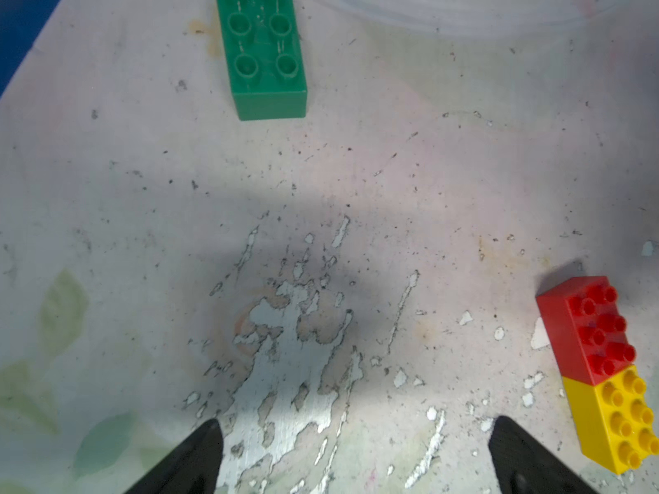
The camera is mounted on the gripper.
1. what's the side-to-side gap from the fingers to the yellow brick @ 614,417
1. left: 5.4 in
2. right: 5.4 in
2. right: 5.4 in
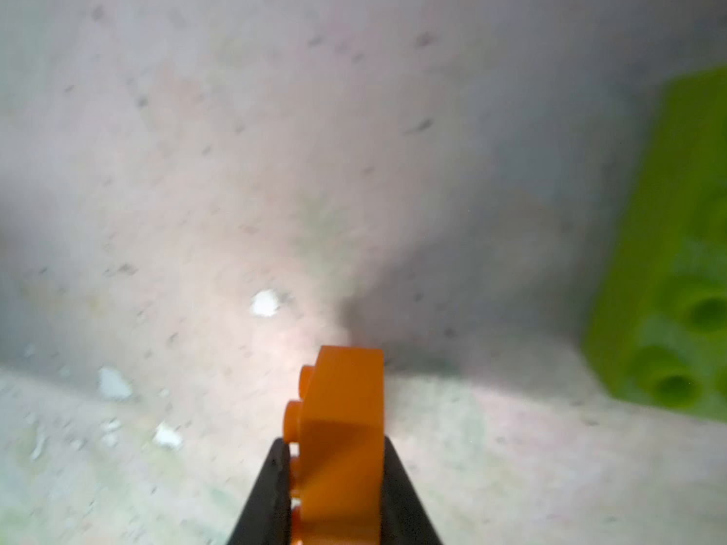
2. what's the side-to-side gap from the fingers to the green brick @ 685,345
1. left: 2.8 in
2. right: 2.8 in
2. right: 2.8 in
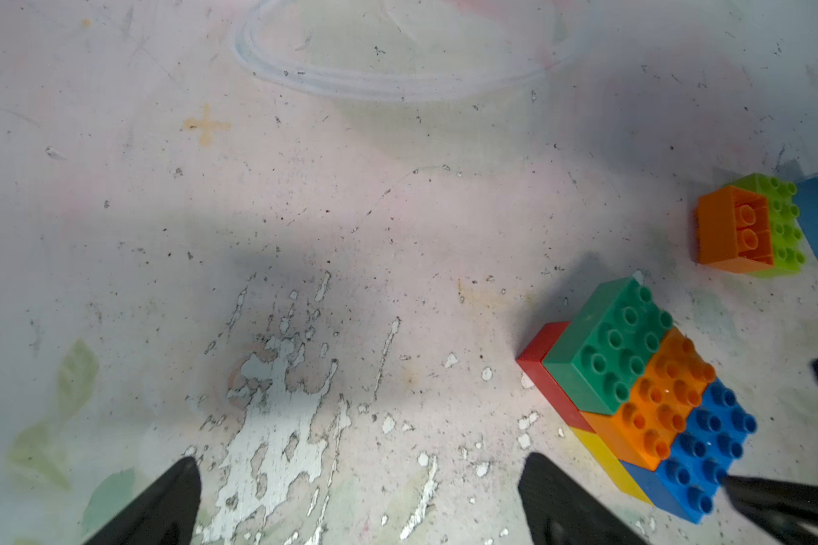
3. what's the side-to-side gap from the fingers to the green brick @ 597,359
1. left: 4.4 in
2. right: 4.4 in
2. right: 4.4 in
